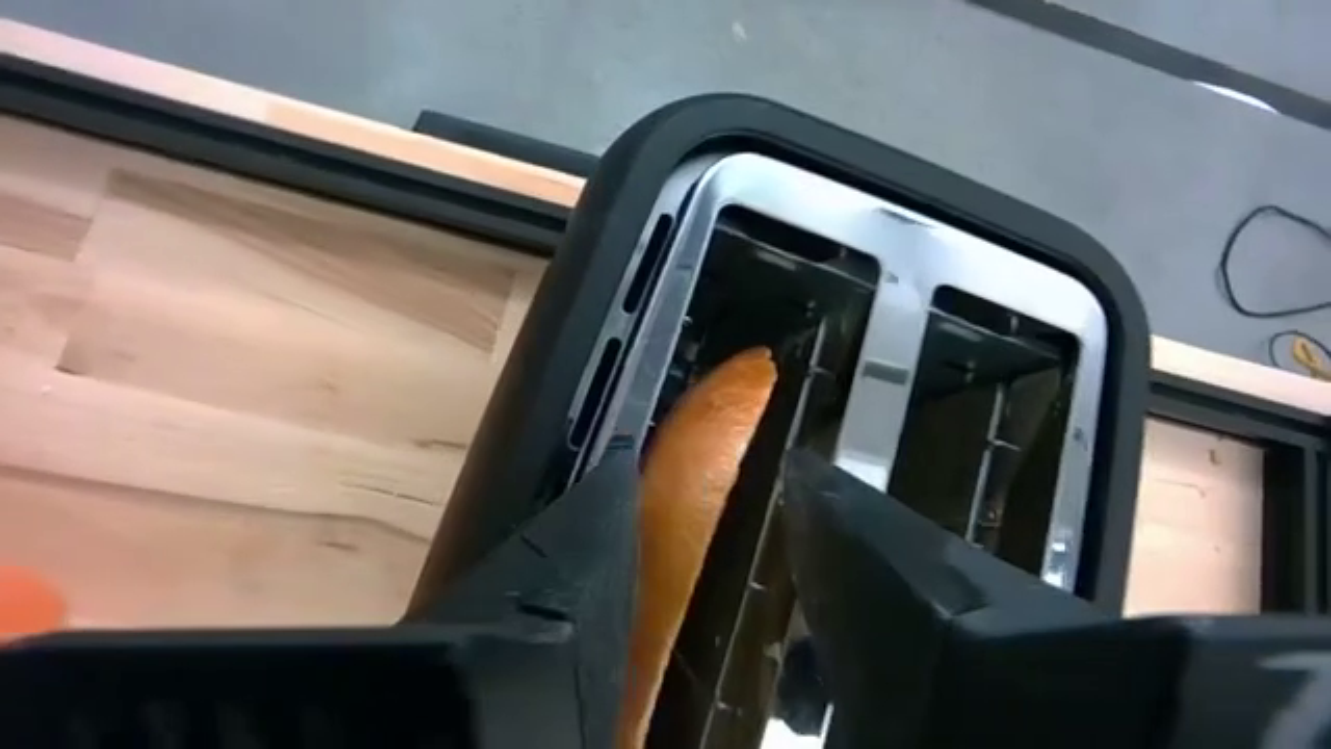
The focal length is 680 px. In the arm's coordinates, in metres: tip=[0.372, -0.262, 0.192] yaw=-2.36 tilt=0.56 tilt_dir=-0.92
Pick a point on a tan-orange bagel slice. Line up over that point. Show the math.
Tan-orange bagel slice: pixel (703, 433)
Spot straight below the gripper: (714, 490)
Gap right in the image ≈ -0.001 m
Gap up in the image ≈ 0.010 m
Image right, in the arm's axes = (cos(yaw), sin(yaw)) = (cos(-2.36), sin(-2.36)) = (-0.710, -0.704)
Image up, in the arm's axes = (-sin(yaw), cos(yaw)) = (0.704, -0.710)
Move = gap right · image right + gap up · image up = -0.001 · (-0.710, -0.704) + 0.010 · (0.704, -0.710) = (0.008, -0.006) m
New position = tip + move = (0.372, -0.262) + (0.008, -0.006) = (0.380, -0.268) m
Length of the move = √(0.008² + (-0.006)²) = 0.010 m
Lined up before moving (within 0.02 m)? 0.010 < 0.02, so yes
